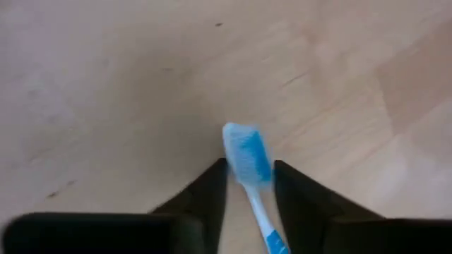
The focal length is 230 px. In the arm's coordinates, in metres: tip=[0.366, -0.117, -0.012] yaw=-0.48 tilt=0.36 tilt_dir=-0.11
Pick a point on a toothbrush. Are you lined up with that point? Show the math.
Toothbrush: at (247, 157)
Spot straight below the gripper: (249, 169)
Gap right in the image ~ -0.004 m
Gap up in the image ~ 0.008 m
Image right, in the arm's axes = (cos(yaw), sin(yaw)) = (cos(-0.48), sin(-0.48)) = (0.887, -0.462)
Image up, in the arm's axes = (-sin(yaw), cos(yaw)) = (0.462, 0.887)
Move = gap right * image right + gap up * image up = -0.004 * (0.887, -0.462) + 0.008 * (0.462, 0.887) = (0.000, 0.009) m
Target = tip + move = (0.366, -0.117) + (0.000, 0.009) = (0.366, -0.108) m
Length of the move = sqrt(0.000**2 + 0.009**2) = 0.009 m
Lined up (within 0.02 m)? 0.009 < 0.02, so yes
